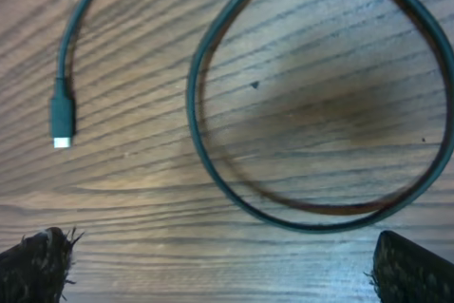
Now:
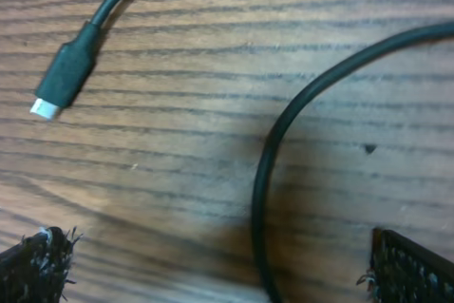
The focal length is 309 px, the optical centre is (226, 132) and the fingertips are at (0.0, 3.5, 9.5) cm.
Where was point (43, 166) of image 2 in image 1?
[78, 175]
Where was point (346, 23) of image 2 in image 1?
[208, 3]
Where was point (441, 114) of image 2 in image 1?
[291, 41]
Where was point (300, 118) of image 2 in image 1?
[206, 83]
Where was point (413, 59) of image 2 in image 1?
[260, 10]
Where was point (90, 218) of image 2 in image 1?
[118, 195]
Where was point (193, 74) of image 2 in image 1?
[132, 82]
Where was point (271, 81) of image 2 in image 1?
[178, 66]
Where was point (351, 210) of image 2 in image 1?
[260, 131]
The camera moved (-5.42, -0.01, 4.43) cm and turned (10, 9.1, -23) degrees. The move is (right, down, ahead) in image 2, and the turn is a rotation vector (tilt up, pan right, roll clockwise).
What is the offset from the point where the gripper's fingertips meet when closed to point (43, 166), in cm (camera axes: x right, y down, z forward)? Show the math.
Same point in image 1: (78, 175)
Lens distortion: small
Corrected for the turn = (78, 175) rotated by (-10, -9.1, 23) degrees = (-9, 157)
Shift in x = -9 - 43 = -52 px
Pixels from centre = -9 - 226 = -235 px
Depth = (focal length * move right - pixels from centre * move ahead) / shift = (309 * (-5.42) - (-235) * 4.43) / (-52) = (-1674.78 - (-1041.05)) / (-52) = -633.73 / (-52) = 12.2 cm
Right of the camera = (x - centre x) * depth / focal length = (43 - 226) * 12.2 / 309 = -7.2 cm
Down from the camera = (y - centre y) * depth / focal length = (166 - 132) * 12.2 / 309 = 1.3 cm
Offset = (right, down, depth) - fingertips = (-7.2, 1.3, 12.2) - (0.0, 3.5, 9.5) = (-7.2, -2.2, 2.7) cm
Between the fingers? no
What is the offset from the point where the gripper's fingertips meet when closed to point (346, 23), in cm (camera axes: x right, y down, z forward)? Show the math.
Same point in image 1: (208, 3)
Lens distortion: small
Corrected for the turn = (208, 3) rotated by (-10, -9.1, 23) degrees = (201, 54)
Shift in x = 201 - 346 = -145 px
Pixels from centre = 201 - 226 = -25 px
Depth = (focal length * move right - pixels from centre * move ahead) / shift = (309 * (-5.42) - (-25) * 4.43) / (-145) = (-1674.78 - (-110.75)) / (-145) = -1564.03 / (-145) = 10.8 cm
Right of the camera = (x - centre x) * depth / focal length = (346 - 226) * 10.8 / 309 = 4.2 cm
Down from the camera = (y - centre y) * depth / focal length = (23 - 132) * 10.8 / 309 = -3.8 cm
Offset = (right, down, depth) - fingertips = (4.2, -3.8, 10.8) - (0.0, 3.5, 9.5) = (4.2, -7.3, 1.3) cm
Between the fingers? no
